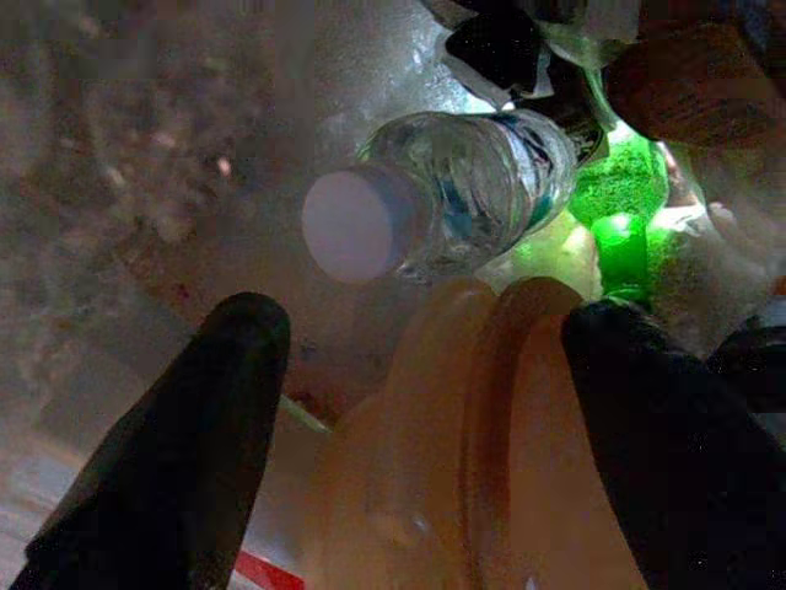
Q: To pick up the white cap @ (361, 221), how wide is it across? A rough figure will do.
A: 3 cm
